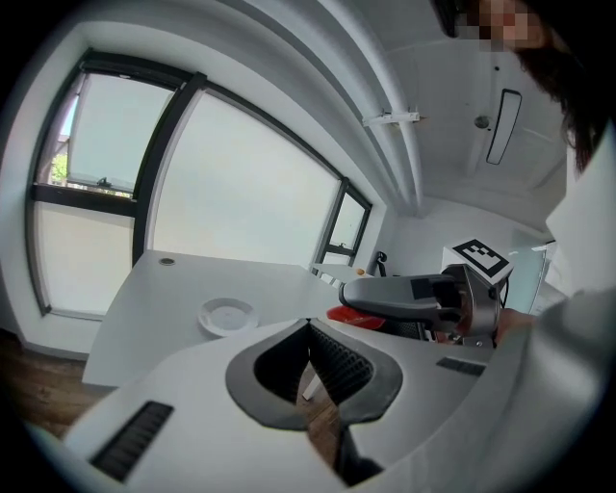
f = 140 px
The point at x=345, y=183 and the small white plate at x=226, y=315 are 172.4 centimetres apart.
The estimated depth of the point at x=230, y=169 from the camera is 88.1 centimetres.
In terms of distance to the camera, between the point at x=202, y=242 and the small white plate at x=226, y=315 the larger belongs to the point at x=202, y=242.
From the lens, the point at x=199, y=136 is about 66.2 centimetres away.
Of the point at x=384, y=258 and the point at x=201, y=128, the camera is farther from the point at x=384, y=258.
